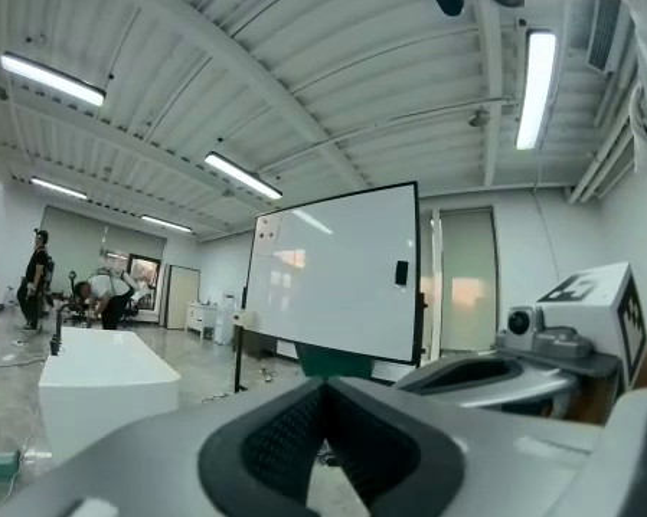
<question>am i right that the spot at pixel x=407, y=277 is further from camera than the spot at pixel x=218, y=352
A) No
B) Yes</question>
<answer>A</answer>
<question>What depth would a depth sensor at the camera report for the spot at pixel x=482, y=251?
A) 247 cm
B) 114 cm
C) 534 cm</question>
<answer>A</answer>
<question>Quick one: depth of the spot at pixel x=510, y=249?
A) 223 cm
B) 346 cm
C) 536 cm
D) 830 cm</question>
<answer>A</answer>
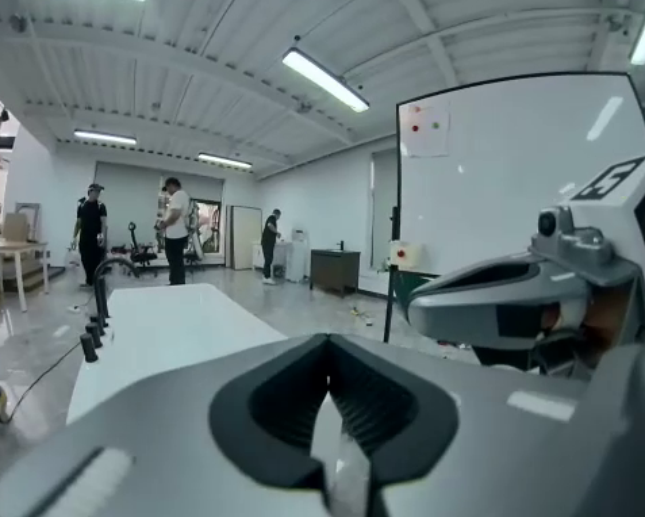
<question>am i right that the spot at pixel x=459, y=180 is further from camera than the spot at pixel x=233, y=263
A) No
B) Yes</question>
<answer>A</answer>
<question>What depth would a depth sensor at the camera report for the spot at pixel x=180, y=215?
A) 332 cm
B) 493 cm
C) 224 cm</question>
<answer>C</answer>
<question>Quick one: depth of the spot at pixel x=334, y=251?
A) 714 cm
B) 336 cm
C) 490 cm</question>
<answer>B</answer>
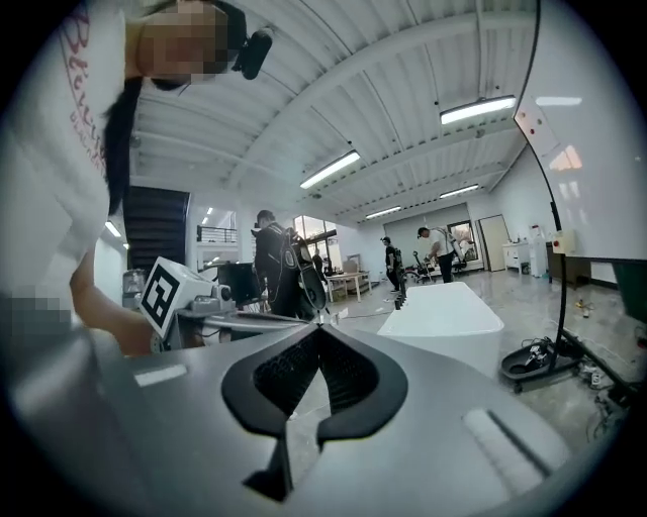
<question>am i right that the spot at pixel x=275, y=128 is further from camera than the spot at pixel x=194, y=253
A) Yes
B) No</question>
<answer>B</answer>
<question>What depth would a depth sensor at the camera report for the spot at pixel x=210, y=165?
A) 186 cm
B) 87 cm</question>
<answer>A</answer>
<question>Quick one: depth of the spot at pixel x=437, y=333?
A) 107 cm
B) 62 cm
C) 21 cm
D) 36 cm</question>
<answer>B</answer>
